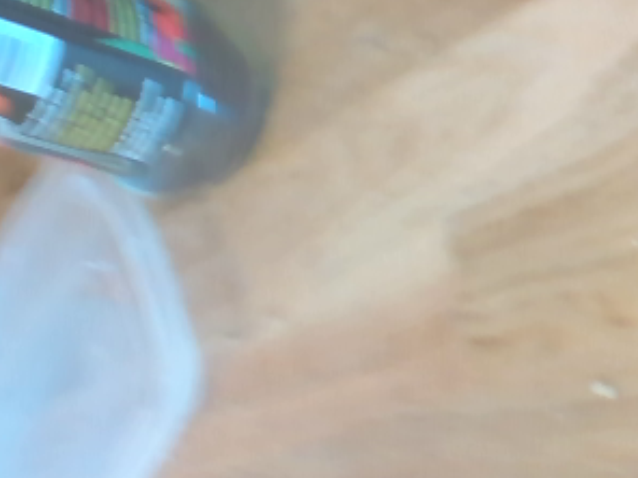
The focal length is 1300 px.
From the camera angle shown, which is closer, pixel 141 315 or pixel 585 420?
pixel 585 420

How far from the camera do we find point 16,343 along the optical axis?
1.808 feet

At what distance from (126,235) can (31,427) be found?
0.312 feet

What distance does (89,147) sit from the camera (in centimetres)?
42.9

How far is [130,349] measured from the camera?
48.8 cm

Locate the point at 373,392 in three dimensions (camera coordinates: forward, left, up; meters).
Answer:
(0.392, -0.017, -0.046)

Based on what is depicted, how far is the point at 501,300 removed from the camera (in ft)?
1.182

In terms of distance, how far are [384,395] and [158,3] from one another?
15.6cm

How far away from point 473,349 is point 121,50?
14.9cm

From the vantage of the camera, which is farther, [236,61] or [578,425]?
[236,61]

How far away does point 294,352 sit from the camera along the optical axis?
422mm

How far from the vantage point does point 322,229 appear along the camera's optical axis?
42.3 centimetres

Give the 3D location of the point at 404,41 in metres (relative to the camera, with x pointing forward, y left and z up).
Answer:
(0.409, -0.027, 0.062)

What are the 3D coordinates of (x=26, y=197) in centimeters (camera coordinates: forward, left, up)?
(56.6, 12.4, 1.8)

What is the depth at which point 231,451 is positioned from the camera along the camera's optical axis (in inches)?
17.25

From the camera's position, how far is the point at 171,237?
0.487 meters

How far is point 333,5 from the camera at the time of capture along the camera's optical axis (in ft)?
1.442

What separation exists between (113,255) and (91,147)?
0.083 meters

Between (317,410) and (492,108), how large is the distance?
0.110 m

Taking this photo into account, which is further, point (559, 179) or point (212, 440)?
point (212, 440)

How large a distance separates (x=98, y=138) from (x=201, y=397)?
0.097 meters
